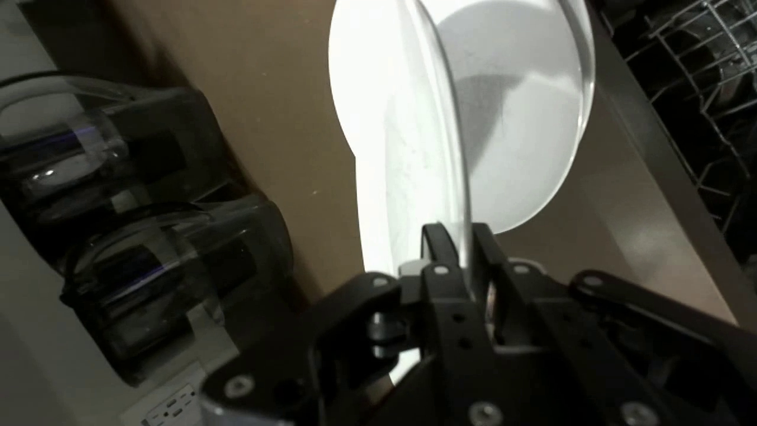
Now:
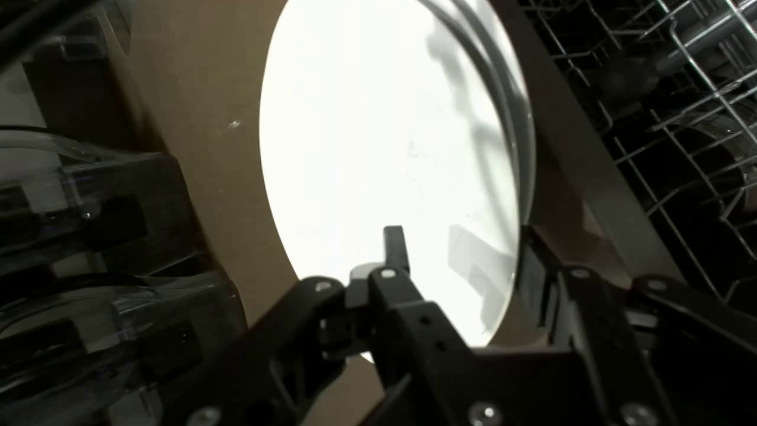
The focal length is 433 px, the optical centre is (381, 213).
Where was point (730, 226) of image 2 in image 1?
[707, 117]
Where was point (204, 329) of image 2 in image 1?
[254, 245]
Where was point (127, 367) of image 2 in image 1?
[197, 281]
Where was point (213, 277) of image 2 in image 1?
[255, 199]
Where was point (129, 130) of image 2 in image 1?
[139, 67]
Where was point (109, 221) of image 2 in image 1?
[151, 156]
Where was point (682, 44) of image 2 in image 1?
out of view
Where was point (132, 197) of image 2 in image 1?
[168, 133]
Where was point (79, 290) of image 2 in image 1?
[148, 218]
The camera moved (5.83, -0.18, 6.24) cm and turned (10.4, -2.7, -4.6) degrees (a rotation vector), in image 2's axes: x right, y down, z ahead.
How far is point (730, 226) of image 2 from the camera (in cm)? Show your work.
Same point in image 1: (707, 117)
Lens distortion: small
Corrected for the turn = (707, 117) rotated by (-10.4, 2.7, 4.6) degrees = (737, 223)
Shift in x = 737 - 730 = 7 px, too small to triangulate
Estimated depth ≈ 40.8 cm
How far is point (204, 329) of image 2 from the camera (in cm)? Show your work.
Same point in image 1: (254, 245)
Lens distortion: small
Corrected for the turn = (254, 245) rotated by (-10.4, 2.7, 4.6) degrees = (267, 315)
Shift in x = 267 - 204 = 63 px
Pixels from centre = 267 - 381 = -114 px
Depth = (focal length * move right - pixels from centre * move ahead) / shift = (433 * 5.83 - (-114) * 6.24) / 63 = (2524.39 - (-711.36)) / 63 = 3235.75 / 63 = 51.4 cm
